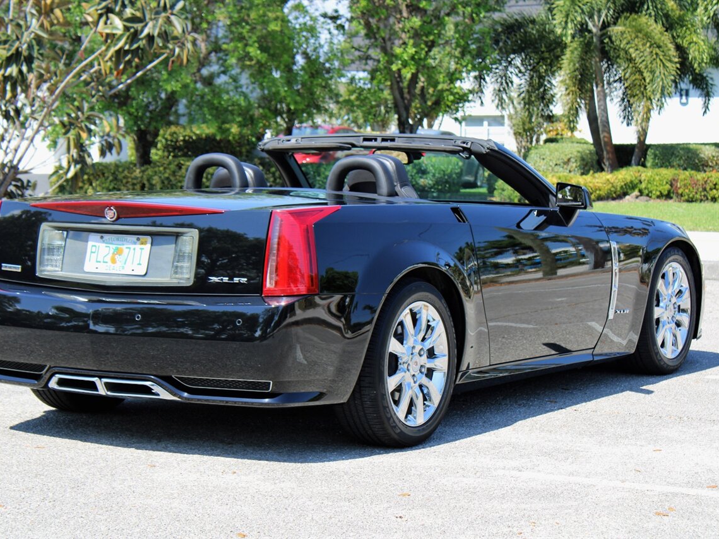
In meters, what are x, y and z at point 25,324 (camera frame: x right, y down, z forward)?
(-1.41, 0.23, 4.79)

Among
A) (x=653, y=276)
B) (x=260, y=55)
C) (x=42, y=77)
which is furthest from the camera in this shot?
(x=260, y=55)

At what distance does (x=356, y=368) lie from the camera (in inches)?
183

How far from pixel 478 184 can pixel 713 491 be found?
303 cm

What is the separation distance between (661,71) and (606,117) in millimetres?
2687

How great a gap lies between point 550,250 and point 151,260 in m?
2.19

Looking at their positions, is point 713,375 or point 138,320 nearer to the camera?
point 138,320

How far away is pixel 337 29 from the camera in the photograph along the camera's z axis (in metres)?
25.4

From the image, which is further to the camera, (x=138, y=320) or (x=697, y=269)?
(x=697, y=269)

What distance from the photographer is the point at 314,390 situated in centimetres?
457

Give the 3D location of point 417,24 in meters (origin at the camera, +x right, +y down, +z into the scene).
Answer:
(1.30, -5.48, 25.51)

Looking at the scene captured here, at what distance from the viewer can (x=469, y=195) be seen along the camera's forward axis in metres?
6.38

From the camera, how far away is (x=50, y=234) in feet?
16.2

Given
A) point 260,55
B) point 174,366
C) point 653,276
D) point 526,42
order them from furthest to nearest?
point 526,42 → point 260,55 → point 653,276 → point 174,366

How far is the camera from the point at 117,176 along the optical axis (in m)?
22.4

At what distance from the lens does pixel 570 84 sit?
1108 inches

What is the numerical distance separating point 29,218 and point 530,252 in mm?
2413

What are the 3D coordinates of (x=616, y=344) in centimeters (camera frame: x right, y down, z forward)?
(147, 43, 653)

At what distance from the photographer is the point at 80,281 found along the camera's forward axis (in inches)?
188

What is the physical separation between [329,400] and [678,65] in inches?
1002

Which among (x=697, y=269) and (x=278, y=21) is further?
(x=278, y=21)

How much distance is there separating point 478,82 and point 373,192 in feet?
79.8

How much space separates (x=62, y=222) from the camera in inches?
192
